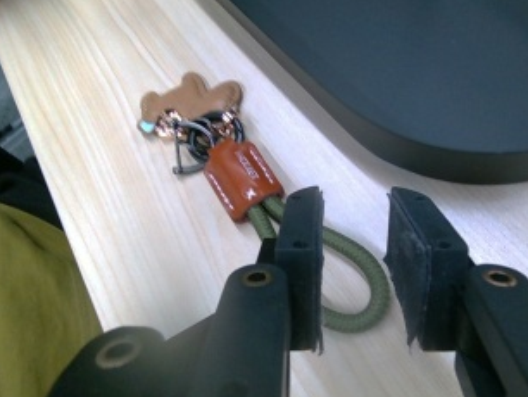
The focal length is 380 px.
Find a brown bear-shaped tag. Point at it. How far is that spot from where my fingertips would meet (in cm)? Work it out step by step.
Where the fingertips would meet: at (351, 223), depth: about 11.2 cm
Brown bear-shaped tag: at (190, 95), depth: about 18.9 cm
Ahead = object depth - fingertip depth = 18.9 - 11.2 = 7.7 cm
Right of the fingertips: about -7.5 cm
Down from the fingertips: about -5.9 cm
Distance = sqrt(ahead^2 + right^2 + down^2) = sqrt(7.7^2 + (-7.5)^2 + (-5.9)^2) = 12.3 cm
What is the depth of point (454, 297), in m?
0.075
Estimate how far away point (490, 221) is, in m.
0.143
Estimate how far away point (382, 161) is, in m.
0.161
